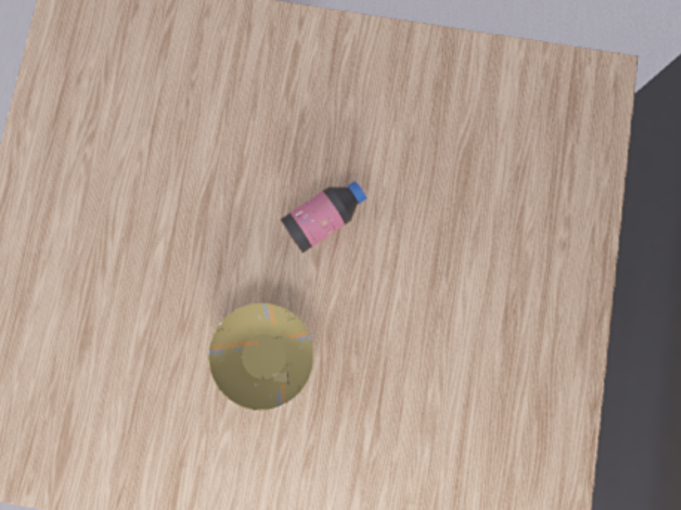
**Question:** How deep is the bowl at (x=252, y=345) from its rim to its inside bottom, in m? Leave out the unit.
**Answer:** 0.05

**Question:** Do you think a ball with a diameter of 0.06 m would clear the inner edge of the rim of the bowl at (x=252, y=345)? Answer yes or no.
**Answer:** yes

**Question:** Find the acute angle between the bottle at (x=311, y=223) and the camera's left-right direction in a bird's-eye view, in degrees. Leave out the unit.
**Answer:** 34

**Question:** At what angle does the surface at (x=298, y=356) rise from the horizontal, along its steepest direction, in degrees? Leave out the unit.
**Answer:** 50

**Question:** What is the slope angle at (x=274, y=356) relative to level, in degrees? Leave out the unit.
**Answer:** 0

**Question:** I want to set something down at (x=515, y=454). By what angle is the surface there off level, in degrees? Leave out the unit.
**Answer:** 0

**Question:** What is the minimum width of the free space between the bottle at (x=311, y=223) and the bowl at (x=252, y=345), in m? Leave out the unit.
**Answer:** 0.08

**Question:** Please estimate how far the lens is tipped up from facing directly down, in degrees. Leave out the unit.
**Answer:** 7

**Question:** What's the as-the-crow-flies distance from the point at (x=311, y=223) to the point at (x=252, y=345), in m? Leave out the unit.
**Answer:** 0.18

